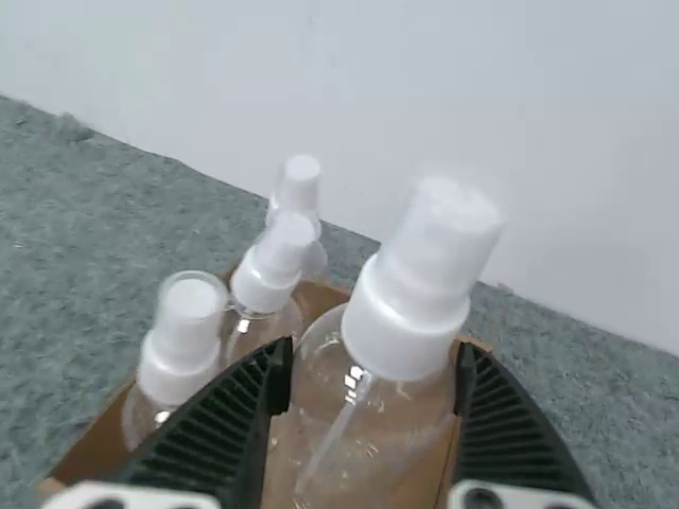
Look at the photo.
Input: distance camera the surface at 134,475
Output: ~0.077 m
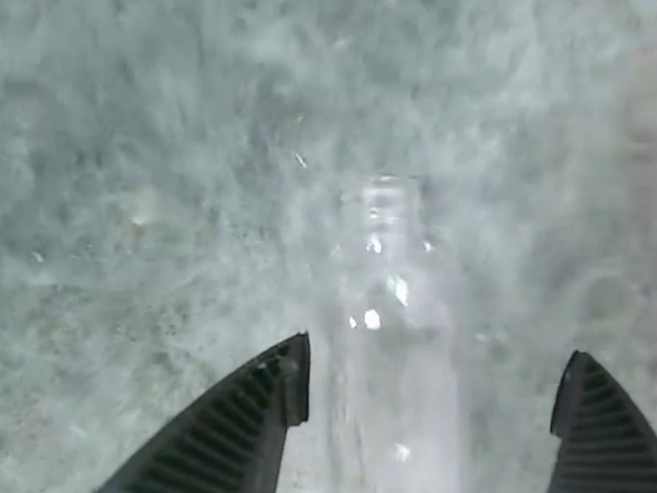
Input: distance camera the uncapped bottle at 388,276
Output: ~0.163 m
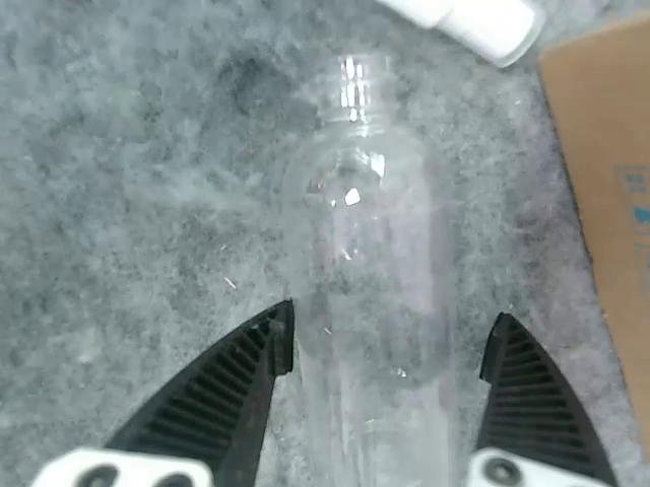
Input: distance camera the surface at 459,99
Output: ~0.147 m
